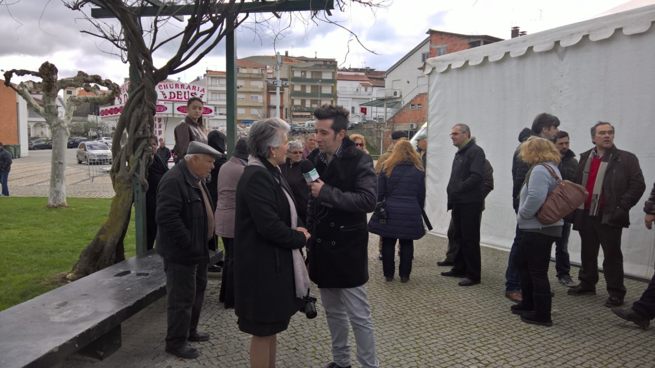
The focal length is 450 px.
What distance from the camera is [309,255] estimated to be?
3418 millimetres

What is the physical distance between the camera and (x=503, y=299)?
5332 mm

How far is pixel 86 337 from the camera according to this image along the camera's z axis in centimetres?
305

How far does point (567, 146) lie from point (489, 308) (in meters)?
2.32

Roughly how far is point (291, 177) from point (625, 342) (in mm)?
3702

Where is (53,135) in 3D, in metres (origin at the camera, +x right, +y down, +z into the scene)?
(-6.75, -1.19, 11.13)

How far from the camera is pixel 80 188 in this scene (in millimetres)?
17766

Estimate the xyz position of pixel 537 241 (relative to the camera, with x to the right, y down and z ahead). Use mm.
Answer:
(2047, 561, 4402)

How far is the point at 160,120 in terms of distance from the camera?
2111 centimetres

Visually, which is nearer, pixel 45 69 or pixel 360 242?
pixel 360 242

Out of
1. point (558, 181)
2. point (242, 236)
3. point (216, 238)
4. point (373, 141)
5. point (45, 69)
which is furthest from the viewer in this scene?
point (373, 141)

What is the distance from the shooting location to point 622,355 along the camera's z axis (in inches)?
152

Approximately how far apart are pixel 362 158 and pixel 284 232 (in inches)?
34.3

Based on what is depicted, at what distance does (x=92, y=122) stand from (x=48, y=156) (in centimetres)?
4203

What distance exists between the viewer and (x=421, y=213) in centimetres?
607

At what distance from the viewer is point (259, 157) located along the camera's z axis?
114 inches

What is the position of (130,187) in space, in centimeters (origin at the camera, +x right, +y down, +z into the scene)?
(-228, 4, 523)

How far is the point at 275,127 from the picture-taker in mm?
2912

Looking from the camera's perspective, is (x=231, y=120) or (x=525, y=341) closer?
(x=525, y=341)

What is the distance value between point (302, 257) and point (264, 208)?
1.62 ft

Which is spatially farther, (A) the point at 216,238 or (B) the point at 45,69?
(B) the point at 45,69

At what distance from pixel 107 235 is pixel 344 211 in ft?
11.0

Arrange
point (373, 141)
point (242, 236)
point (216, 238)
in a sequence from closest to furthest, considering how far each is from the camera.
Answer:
point (242, 236) < point (216, 238) < point (373, 141)
